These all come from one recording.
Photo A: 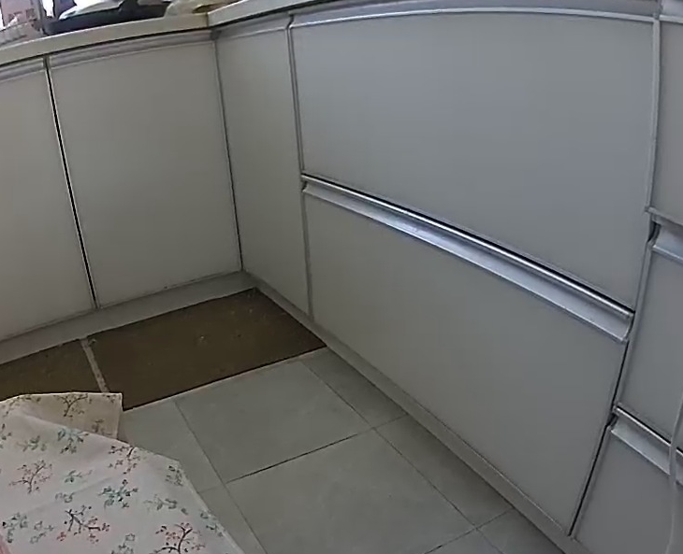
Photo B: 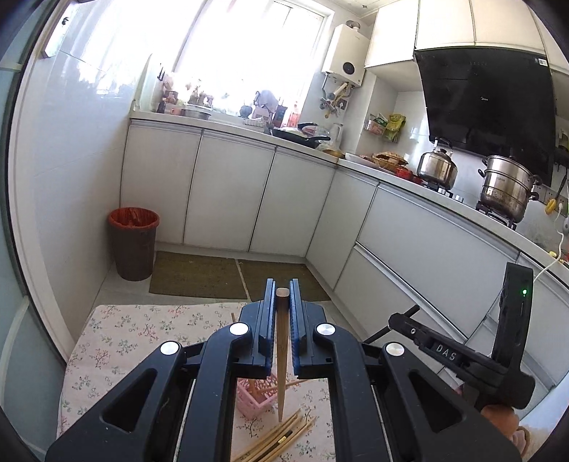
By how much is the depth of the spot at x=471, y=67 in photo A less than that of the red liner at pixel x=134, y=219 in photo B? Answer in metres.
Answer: 0.271
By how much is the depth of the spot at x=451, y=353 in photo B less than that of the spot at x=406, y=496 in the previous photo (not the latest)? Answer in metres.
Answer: 0.745
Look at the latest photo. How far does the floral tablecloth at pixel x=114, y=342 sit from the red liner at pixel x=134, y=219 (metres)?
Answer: 0.747
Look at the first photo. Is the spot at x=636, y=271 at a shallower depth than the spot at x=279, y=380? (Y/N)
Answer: Y
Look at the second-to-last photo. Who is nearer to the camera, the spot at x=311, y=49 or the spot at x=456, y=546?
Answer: spot at x=456, y=546
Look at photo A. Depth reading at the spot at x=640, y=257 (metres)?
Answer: 0.513
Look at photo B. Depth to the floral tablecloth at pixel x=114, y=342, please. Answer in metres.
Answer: 0.350
